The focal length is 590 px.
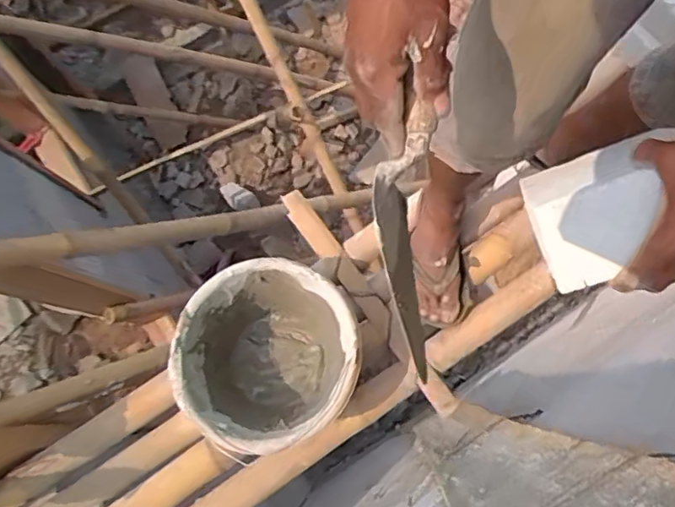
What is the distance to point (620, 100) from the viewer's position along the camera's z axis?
80.7 cm

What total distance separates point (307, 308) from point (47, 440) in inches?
19.91

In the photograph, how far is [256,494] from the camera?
3.174ft

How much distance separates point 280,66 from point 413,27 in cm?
202.9

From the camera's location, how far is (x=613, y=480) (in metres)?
0.443

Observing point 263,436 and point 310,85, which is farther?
point 310,85

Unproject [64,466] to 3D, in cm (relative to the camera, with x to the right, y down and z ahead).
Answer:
(-44.3, 34.6, 99.1)

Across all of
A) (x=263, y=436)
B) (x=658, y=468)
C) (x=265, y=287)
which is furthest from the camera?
(x=265, y=287)

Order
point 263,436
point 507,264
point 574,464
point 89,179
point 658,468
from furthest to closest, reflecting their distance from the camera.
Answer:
point 89,179 → point 507,264 → point 263,436 → point 574,464 → point 658,468

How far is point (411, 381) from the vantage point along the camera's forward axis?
97.2cm

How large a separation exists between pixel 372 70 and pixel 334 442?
0.741 meters

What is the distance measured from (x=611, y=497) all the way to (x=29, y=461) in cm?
92.3

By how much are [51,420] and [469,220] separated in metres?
0.831

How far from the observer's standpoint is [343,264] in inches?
40.24

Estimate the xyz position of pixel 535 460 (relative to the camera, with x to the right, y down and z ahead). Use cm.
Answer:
(23.3, 24.3, 67.9)

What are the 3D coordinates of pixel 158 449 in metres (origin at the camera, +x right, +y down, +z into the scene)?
(-0.290, 0.317, 0.979)

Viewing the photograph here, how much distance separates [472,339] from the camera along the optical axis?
0.997 metres

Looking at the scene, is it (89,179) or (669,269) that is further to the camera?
(89,179)

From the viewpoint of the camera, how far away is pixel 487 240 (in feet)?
3.413

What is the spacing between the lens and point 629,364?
97.2 centimetres

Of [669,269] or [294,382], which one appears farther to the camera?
[294,382]

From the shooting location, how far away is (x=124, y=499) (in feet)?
3.208

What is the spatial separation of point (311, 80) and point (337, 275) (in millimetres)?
2010
